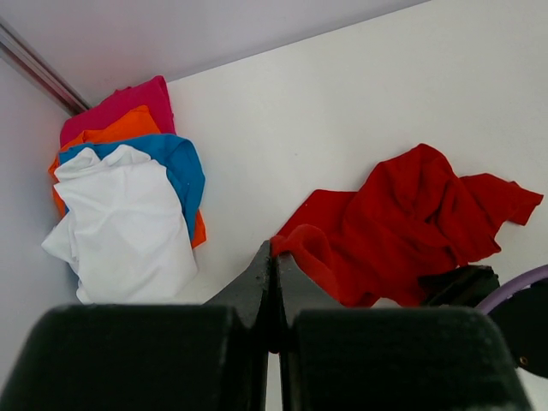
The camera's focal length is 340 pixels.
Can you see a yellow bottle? no
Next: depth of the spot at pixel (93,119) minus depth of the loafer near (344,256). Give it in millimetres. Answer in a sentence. I can't find the loafer in this picture.
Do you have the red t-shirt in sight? yes
